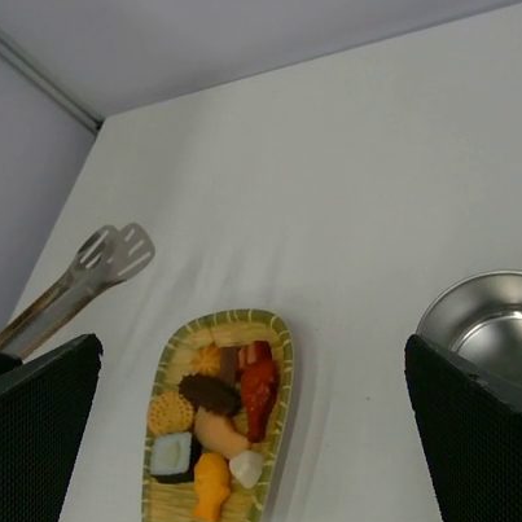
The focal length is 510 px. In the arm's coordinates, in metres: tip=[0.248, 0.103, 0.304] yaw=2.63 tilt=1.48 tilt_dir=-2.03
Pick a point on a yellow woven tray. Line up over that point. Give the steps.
Yellow woven tray: at (167, 505)
Going straight down, the gripper lands at: (475, 496)
Error right in the image ≈ -0.266 m
Error up in the image ≈ 0.015 m
Image right, in the arm's axes = (cos(yaw), sin(yaw)) = (cos(2.63), sin(2.63)) = (-0.872, 0.490)
Image up, in the arm's axes = (-sin(yaw), cos(yaw)) = (-0.490, -0.872)
Move = error right × image right + error up × image up = -0.266 × (-0.872, 0.490) + 0.015 × (-0.490, -0.872) = (0.225, -0.143) m
New position = tip + move = (0.248, 0.103) + (0.225, -0.143) = (0.473, -0.040) m
Length of the move = √(0.225² + (-0.143)²) = 0.267 m
Lined up to begin with (within 0.02 m)? 0.267 ≥ 0.02, so no
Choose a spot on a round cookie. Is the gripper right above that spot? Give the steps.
Round cookie: at (171, 412)
Going straight down, the gripper lands at: (475, 496)
Error right in the image ≈ -0.265 m
Error up in the image ≈ 0.100 m
Image right, in the arm's axes = (cos(yaw), sin(yaw)) = (cos(2.63), sin(2.63)) = (-0.872, 0.490)
Image up, in the arm's axes = (-sin(yaw), cos(yaw)) = (-0.490, -0.872)
Move = error right × image right + error up × image up = -0.265 × (-0.872, 0.490) + 0.100 × (-0.490, -0.872) = (0.182, -0.217) m
New position = tip + move = (0.248, 0.103) + (0.182, -0.217) = (0.430, -0.114) m
Length of the move = √(0.182² + (-0.217)²) = 0.283 m
Lined up (within 0.02 m)? 0.283 ≥ 0.02, so no
